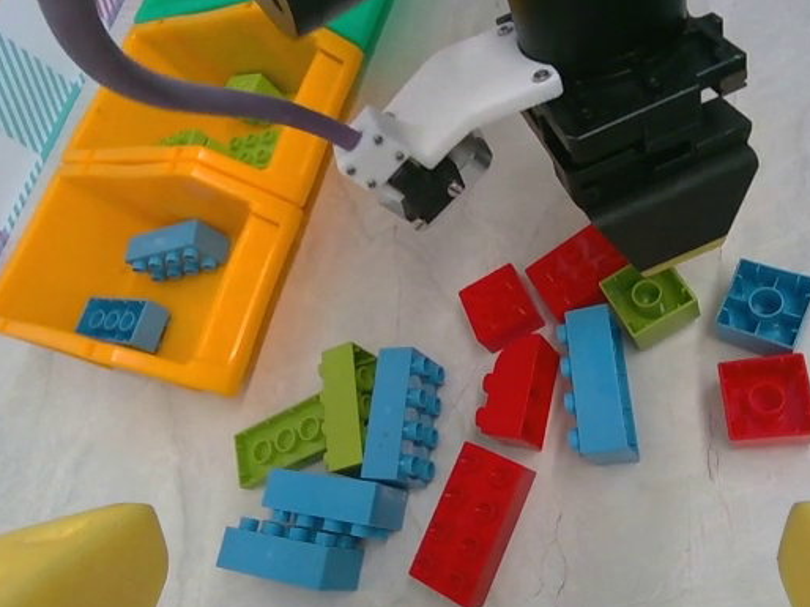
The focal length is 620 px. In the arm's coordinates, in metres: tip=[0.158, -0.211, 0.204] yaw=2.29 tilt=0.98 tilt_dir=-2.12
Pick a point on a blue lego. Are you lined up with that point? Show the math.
Blue lego: pixel (604, 435)
Spot straight below the gripper: (660, 580)
Gap right in the picture ~ -0.010 m
Gap up in the picture ~ 0.052 m
Picture right, in the arm's axes = (cos(yaw), sin(yaw)) = (cos(2.29), sin(2.29)) = (-0.659, 0.752)
Picture up, in the arm's axes = (-sin(yaw), cos(yaw)) = (-0.752, -0.659)
Move = gap right * picture right + gap up * picture up = -0.010 * (-0.659, 0.752) + 0.052 * (-0.752, -0.659) = (-0.033, -0.042) m
Goal = tip + move = (0.158, -0.211) + (-0.033, -0.042) = (0.125, -0.253) m
Length of the move = sqrt((-0.033)**2 + (-0.042)**2) = 0.053 m
Lined up (within 0.02 m)? 0.053 >= 0.02, so no
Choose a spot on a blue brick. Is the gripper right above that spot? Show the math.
Blue brick: pixel (134, 323)
Spot straight below the gripper: (660, 580)
Gap right in the picture ~ -0.307 m
Gap up in the picture ~ 0.157 m
Picture right, in the arm's axes = (cos(yaw), sin(yaw)) = (cos(2.29), sin(2.29)) = (-0.659, 0.752)
Picture up, in the arm's axes = (-sin(yaw), cos(yaw)) = (-0.752, -0.659)
Move = gap right * picture right + gap up * picture up = -0.307 * (-0.659, 0.752) + 0.157 * (-0.752, -0.659) = (0.084, -0.334) m
Goal = tip + move = (0.158, -0.211) + (0.084, -0.334) = (0.242, -0.545) m
Length of the move = sqrt(0.084**2 + (-0.334)**2) = 0.344 m
Lined up (within 0.02 m)? 0.344 >= 0.02, so no
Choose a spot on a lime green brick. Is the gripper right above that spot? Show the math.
Lime green brick: pixel (656, 305)
Spot straight below the gripper: (660, 580)
Gap right in the picture ~ 0.016 m
Gap up in the picture ~ 0.109 m
Picture right, in the arm's axes = (cos(yaw), sin(yaw)) = (cos(2.29), sin(2.29)) = (-0.659, 0.752)
Picture up, in the arm's axes = (-sin(yaw), cos(yaw)) = (-0.752, -0.659)
Move = gap right * picture right + gap up * picture up = 0.016 * (-0.659, 0.752) + 0.109 * (-0.752, -0.659) = (-0.093, -0.060) m
Goal = tip + move = (0.158, -0.211) + (-0.093, -0.060) = (0.065, -0.271) m
Length of the move = sqrt((-0.093)**2 + (-0.060)**2) = 0.111 m
Lined up (within 0.02 m)? 0.111 >= 0.02, so no
